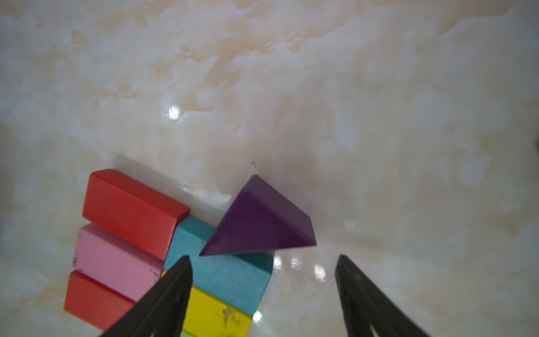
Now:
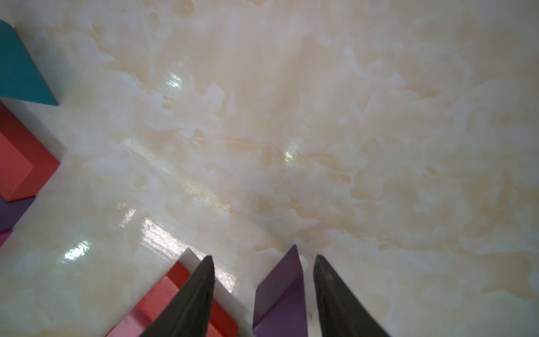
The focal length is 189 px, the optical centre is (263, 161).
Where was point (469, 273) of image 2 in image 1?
[412, 22]
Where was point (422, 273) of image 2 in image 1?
[354, 53]
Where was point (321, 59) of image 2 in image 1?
out of view
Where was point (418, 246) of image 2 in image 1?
[337, 24]
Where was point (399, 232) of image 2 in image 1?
[308, 20]
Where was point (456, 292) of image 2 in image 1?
[406, 54]
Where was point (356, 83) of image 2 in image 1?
out of view
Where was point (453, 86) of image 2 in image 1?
out of view
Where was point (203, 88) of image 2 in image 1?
out of view
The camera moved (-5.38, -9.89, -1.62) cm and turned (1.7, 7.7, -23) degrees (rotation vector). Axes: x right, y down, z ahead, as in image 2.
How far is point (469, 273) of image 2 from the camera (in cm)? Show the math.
In image 1: (412, 22)
Lens distortion: small, but non-square pixels can throw off triangulation
Depth ≈ 12.3 cm
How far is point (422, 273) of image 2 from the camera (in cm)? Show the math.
In image 1: (354, 53)
Lens distortion: small, but non-square pixels can throw off triangulation
Depth ≈ 12.5 cm
